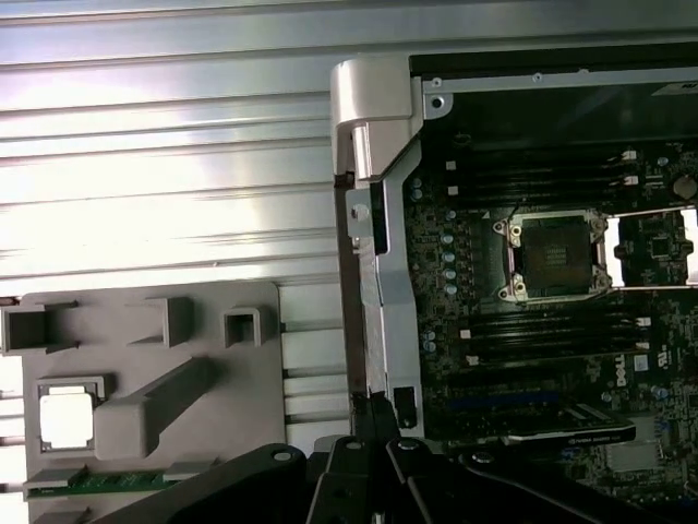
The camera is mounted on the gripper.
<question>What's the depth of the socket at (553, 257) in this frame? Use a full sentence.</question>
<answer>The camera sees the socket at (553, 257) at a depth of 35.8 centimeters.</answer>
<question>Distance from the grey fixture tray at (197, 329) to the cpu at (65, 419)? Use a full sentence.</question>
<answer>The distance separating the cpu at (65, 419) and the grey fixture tray at (197, 329) is roughly 12.5 centimeters.</answer>
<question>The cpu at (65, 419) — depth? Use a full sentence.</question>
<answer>The distance between the lens and the cpu at (65, 419) is 34.7 centimeters.</answer>
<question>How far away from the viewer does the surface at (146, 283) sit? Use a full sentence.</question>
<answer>The estimated depth of the surface at (146, 283) from the camera is 37.0 centimeters.</answer>
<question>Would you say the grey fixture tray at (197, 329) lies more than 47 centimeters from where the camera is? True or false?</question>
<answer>False</answer>
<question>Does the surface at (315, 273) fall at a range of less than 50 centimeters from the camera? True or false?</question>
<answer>True</answer>
